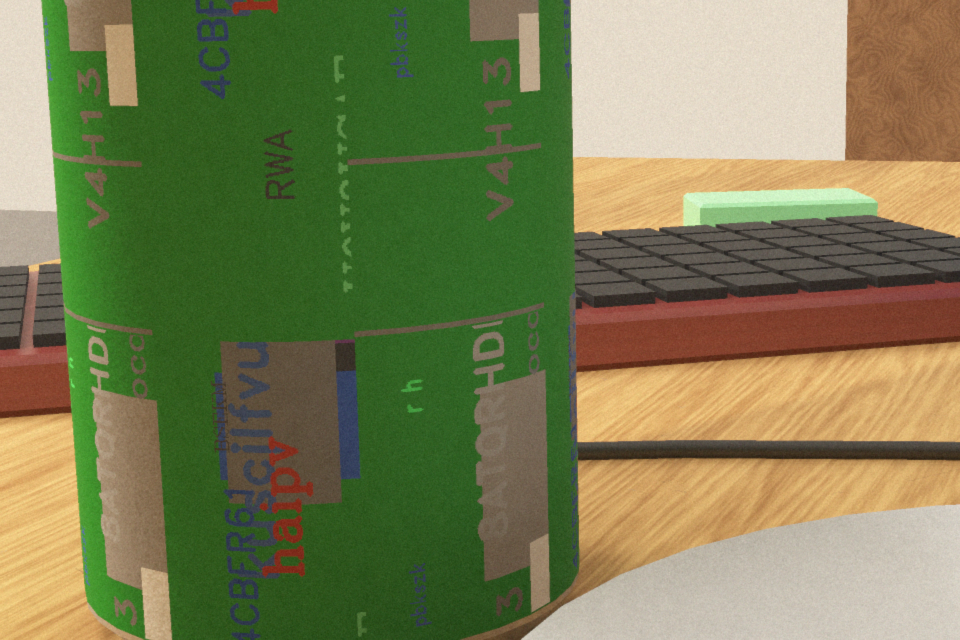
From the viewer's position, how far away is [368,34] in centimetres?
20.3

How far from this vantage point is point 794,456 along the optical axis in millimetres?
320

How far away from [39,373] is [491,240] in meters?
0.184

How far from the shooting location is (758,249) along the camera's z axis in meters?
0.478

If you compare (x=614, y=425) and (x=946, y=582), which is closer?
(x=946, y=582)

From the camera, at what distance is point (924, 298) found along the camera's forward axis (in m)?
0.419

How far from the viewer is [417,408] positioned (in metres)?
0.213

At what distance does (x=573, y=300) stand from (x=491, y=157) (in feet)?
0.107

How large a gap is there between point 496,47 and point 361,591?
72 millimetres

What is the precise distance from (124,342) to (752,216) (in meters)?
0.374

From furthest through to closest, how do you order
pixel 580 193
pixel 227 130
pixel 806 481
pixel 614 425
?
pixel 580 193 > pixel 614 425 > pixel 806 481 > pixel 227 130

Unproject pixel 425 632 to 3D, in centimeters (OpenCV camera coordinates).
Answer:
(-0.7, 4.1, 21.9)

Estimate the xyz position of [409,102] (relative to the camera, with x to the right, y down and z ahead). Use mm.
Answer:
(-9, -27, 206)

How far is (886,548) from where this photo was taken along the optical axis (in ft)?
0.729

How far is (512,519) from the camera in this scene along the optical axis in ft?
0.737

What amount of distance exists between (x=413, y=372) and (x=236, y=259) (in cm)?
2.7

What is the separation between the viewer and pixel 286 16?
201mm

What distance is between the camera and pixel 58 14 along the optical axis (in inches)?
8.55

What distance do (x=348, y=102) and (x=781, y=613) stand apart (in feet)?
0.271

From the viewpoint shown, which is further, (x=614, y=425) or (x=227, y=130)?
(x=614, y=425)

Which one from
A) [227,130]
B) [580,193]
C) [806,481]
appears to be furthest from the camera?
[580,193]

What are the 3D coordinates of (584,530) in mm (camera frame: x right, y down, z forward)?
(18, 36, 282)

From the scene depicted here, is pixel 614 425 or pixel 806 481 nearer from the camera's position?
pixel 806 481
